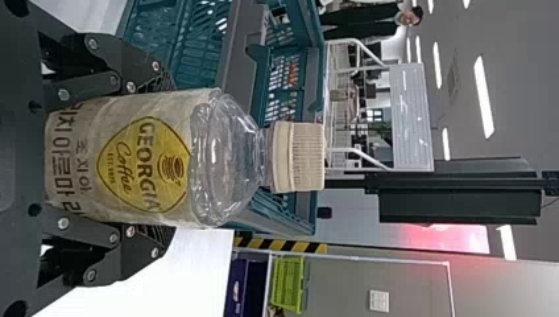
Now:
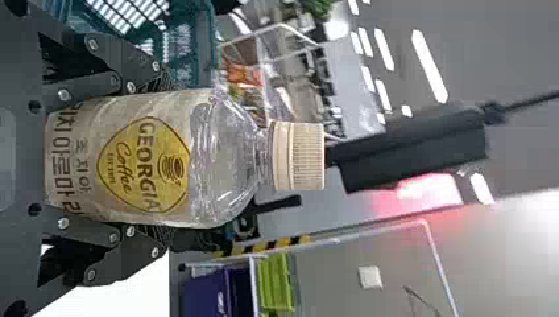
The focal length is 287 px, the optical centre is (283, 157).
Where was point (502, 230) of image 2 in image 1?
[527, 292]
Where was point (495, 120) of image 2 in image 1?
[556, 191]
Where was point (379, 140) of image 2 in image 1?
[424, 179]
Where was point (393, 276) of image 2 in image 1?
[400, 307]
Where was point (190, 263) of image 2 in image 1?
hidden
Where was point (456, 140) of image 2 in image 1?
[506, 199]
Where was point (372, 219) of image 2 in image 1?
[396, 247]
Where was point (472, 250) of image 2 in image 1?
[489, 303]
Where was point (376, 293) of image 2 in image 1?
out of view
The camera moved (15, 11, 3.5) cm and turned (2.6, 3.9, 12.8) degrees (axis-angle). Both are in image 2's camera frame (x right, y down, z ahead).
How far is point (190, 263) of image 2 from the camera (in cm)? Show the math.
Same point in image 1: hidden, so can't triangulate
Estimated depth ≈ 193.1 cm
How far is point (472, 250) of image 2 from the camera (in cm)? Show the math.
Same point in image 1: (489, 303)
Lens distortion: small
Without the rotation = (489, 303) rotated by (-2.6, -3.9, -12.8) degrees = (492, 266)
Parallax in x = 492 - 472 = 20 px
Pixels from centre = 492 - 283 = 209 px
Depth = (focal length · move right - pixels from centre · move ahead) / parallax = (287 · 15 - 209 · 3.5) / 20 = (4305 - 731.5) / 20 = 3573.5 / 20 = 178.7 cm
